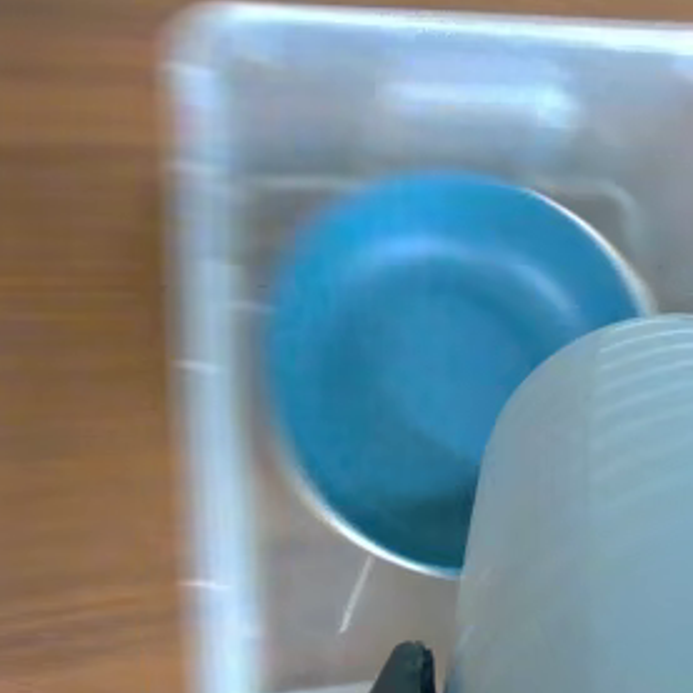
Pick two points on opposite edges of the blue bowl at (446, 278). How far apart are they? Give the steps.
True size ≈ 18.4 cm
Edge pixels: (316, 490), (527, 192)
Size in the image = √((527 − 316)² + (490 − 192)²) = 365 px
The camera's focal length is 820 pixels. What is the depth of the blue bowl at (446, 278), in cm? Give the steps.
Depth = focal length × true size ÷ size in the image = 820 × 18.4 ÷ 365 = 41.3 cm
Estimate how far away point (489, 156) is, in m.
0.449
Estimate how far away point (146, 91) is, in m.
0.462
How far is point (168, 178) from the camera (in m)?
0.455
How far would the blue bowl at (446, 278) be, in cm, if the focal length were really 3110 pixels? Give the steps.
Depth = focal length × true size ÷ size in the image = 3110 × 18.4 ÷ 365 = 156.8 cm
